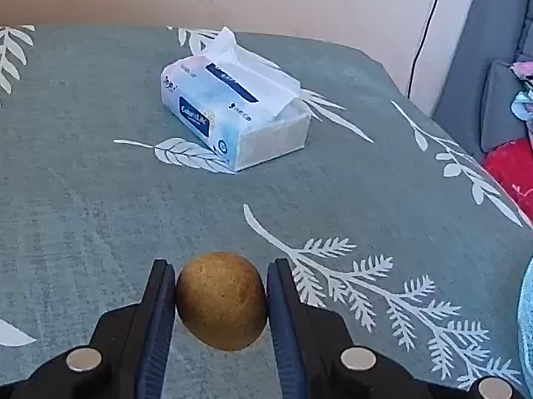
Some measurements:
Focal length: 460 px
what move in the camera's directions, left/right, up/down and forward/back, gets the tan-brown round fruit located at 221,298 to where the tissue box located at 233,117 is? (in centimeters) Positive means right and up and forward.
=> [1.1, 7.2, 27.3]
Quick one: the tissue box located at 233,117 wider than 7 centimetres? Reply YES or NO.
=> YES
